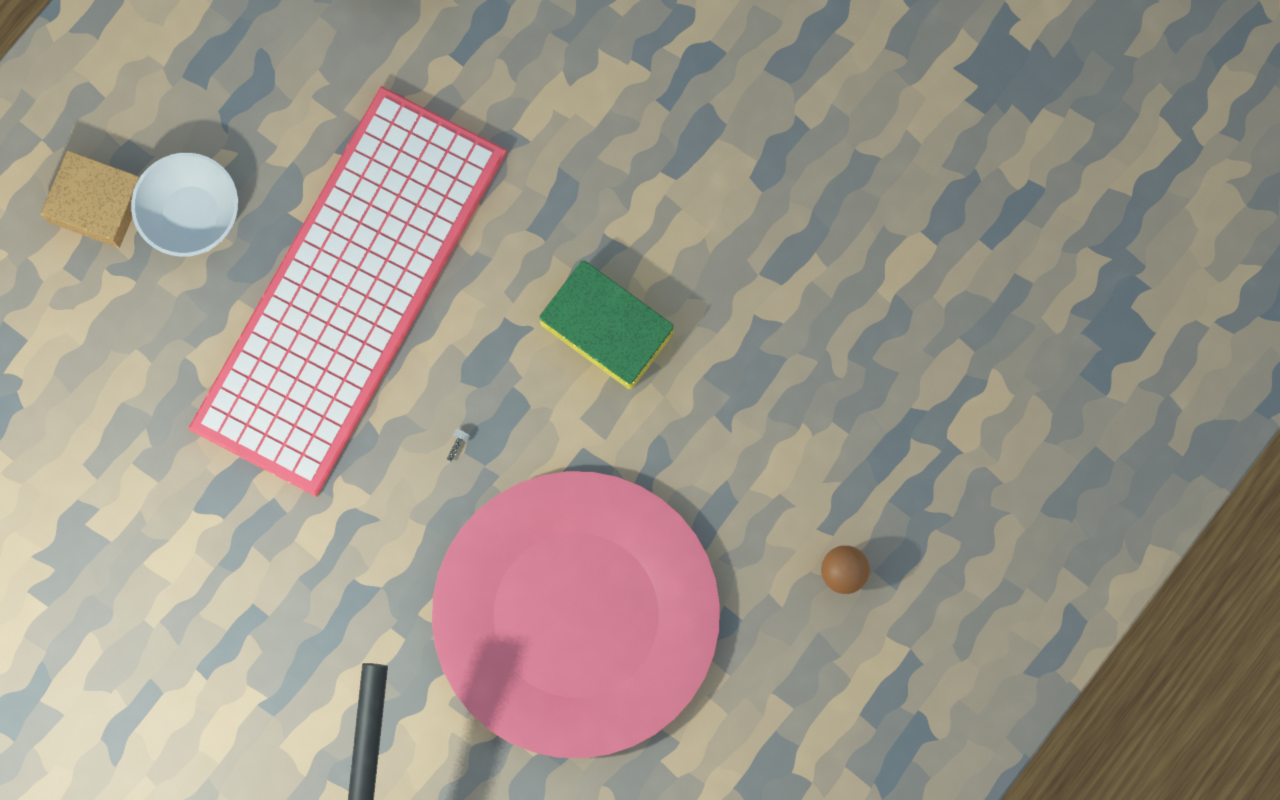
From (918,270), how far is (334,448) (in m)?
0.548

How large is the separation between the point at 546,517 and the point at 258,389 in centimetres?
28.2

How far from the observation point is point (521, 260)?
260.1 centimetres

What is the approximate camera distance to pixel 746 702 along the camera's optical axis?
252.6cm

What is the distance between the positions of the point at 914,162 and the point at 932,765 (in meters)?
0.545

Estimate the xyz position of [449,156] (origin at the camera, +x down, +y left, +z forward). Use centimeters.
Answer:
(-22.0, 17.2, 260.2)

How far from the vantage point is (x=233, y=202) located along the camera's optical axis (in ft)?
8.484

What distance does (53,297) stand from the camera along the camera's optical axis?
259.8cm

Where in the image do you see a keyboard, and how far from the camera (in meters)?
[348,291], 2.579 meters

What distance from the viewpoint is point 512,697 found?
251.8 cm

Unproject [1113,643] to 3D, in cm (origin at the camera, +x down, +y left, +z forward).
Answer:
(21.4, -41.7, 253.3)

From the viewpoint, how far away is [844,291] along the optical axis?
2.593 metres

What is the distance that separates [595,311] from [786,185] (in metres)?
0.214

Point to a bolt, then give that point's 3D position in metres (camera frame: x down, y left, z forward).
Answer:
(457, 443), at (0.039, 0.163, 2.561)

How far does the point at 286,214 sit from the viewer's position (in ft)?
8.564

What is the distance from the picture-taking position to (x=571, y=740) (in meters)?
2.508
